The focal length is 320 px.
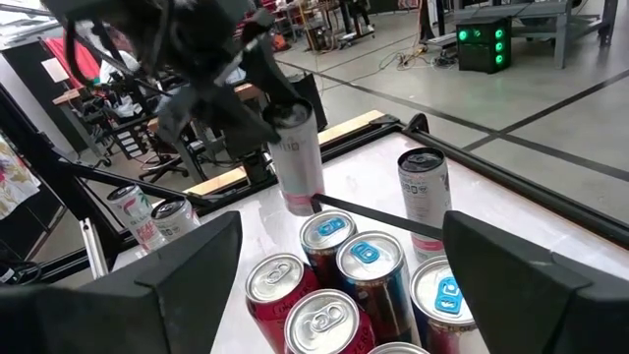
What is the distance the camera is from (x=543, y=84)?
264.0 centimetres

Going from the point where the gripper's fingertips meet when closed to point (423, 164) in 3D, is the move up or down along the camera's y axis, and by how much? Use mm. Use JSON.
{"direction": "up", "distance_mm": 31}

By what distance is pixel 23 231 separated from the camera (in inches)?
113.91

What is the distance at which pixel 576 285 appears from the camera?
0.065 meters

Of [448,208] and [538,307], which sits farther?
[448,208]

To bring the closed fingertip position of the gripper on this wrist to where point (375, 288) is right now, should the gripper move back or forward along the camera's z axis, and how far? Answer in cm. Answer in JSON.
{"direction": "forward", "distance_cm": 12.0}

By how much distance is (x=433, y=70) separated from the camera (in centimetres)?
371.8

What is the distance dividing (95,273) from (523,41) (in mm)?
4437

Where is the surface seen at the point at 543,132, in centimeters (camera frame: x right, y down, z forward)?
(149.1, -28.0, 207.0)

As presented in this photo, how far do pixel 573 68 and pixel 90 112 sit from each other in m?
4.144

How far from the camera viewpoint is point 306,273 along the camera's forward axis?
10.53 inches

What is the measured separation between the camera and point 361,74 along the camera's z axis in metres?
4.288

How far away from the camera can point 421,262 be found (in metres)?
0.441

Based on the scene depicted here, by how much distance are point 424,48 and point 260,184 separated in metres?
4.187

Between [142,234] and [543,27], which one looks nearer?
[142,234]

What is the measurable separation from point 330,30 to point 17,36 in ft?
13.347

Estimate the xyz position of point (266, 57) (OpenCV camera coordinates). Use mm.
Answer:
(-49, -125, 341)

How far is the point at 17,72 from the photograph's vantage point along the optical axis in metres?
3.711

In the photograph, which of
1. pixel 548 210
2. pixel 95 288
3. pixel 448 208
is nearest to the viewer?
pixel 95 288

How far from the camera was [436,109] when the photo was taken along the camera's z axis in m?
2.820

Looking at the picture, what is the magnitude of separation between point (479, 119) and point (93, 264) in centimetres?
257.7

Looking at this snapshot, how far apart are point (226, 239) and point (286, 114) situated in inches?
10.28

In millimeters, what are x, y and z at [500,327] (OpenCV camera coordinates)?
(49, 40, 83)

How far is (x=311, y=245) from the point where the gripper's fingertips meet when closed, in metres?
0.175

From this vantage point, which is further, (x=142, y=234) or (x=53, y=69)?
(x=53, y=69)

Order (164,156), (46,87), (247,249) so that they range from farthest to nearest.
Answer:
(46,87) > (164,156) > (247,249)

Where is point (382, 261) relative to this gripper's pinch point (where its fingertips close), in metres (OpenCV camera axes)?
(0.041, 0.045, 0.129)
